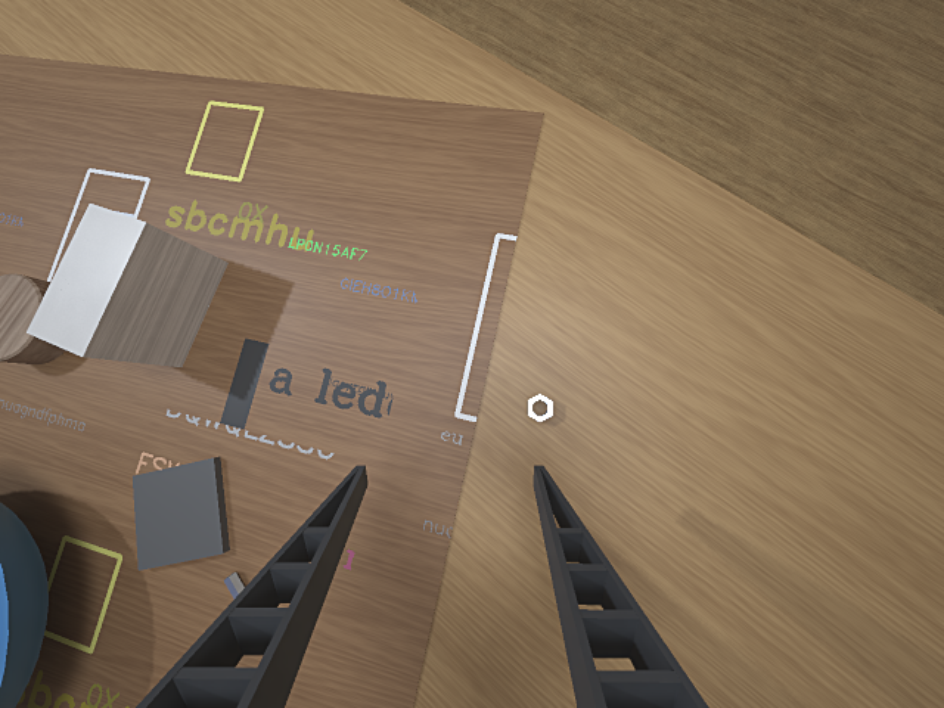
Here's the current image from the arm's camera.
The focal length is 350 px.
(1) Left or right of the claw is the nut? Format: JSON
Solution: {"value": "right"}
(2) What's the depth to the cylinder in inches? Format: JSON
Solution: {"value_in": 8.5}
(3) Which way is the block @ (127,292) from the gripper, left or right? Format: JSON
Solution: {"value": "left"}
(4) I need to know whether the surface at (766,317) is less than 10 in from the hand's fingertips. Format: JSON
Solution: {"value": true}
